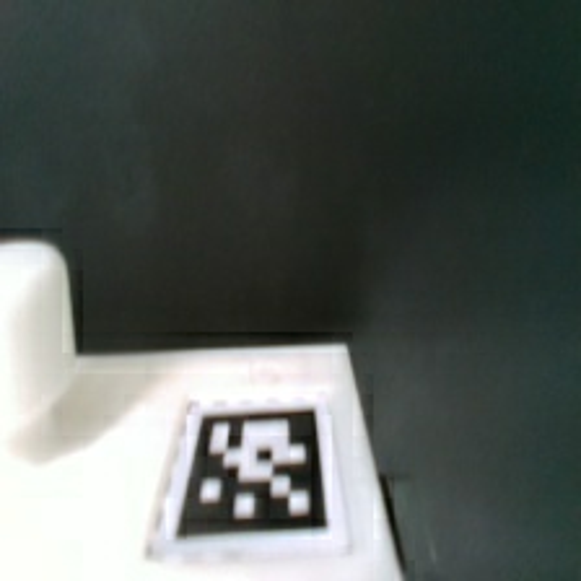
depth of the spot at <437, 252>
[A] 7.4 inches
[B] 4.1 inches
[B] 4.1 inches
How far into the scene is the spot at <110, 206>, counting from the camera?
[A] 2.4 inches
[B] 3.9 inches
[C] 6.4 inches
[B] 3.9 inches
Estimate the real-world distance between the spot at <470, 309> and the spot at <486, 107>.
1.1 inches.
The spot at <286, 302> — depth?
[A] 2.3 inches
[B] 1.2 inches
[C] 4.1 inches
[C] 4.1 inches
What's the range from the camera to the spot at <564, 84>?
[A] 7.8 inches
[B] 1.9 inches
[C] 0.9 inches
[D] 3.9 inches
[D] 3.9 inches
